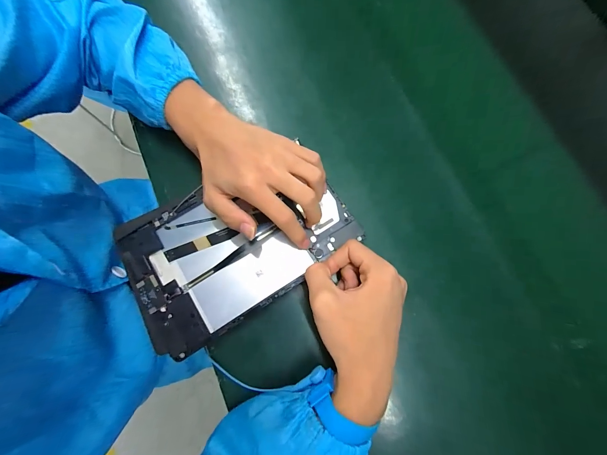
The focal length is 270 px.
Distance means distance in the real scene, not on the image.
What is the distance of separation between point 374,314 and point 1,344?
291 mm

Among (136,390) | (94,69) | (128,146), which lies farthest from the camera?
(128,146)

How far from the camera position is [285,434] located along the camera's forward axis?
0.718 feet

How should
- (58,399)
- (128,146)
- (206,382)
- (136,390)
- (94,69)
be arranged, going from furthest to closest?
(128,146) → (206,382) → (94,69) → (136,390) → (58,399)

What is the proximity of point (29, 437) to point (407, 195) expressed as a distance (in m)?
0.708

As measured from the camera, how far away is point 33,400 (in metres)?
0.212

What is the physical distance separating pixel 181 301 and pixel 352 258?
0.185 meters

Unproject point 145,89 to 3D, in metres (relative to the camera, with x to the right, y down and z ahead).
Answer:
(-0.162, -0.142, 0.279)

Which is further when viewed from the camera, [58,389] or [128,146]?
[128,146]

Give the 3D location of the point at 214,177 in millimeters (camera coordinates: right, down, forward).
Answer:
(-88, -50, 269)

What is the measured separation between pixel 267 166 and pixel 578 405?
1.904ft

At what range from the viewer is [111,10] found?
30.2cm

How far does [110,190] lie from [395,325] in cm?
52.4

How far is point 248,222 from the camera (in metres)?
0.260

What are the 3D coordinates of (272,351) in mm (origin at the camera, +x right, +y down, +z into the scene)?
(-36, 141, 307)

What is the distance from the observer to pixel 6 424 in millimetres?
194

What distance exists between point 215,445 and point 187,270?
16.9 centimetres

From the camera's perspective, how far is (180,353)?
0.274 m

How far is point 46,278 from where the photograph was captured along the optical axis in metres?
0.224

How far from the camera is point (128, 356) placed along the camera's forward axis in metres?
0.294

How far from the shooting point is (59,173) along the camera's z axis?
0.292 meters

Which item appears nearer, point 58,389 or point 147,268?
point 58,389

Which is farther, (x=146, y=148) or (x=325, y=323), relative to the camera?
(x=146, y=148)
